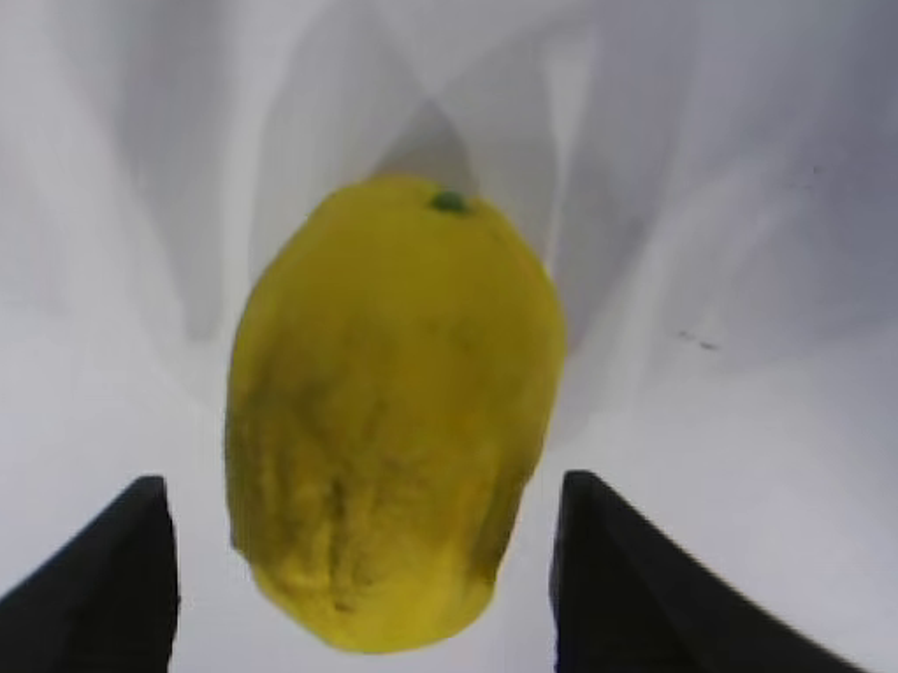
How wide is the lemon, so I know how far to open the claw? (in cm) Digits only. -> 4.1
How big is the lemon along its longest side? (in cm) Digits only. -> 6.2
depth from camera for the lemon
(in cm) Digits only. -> 9.9
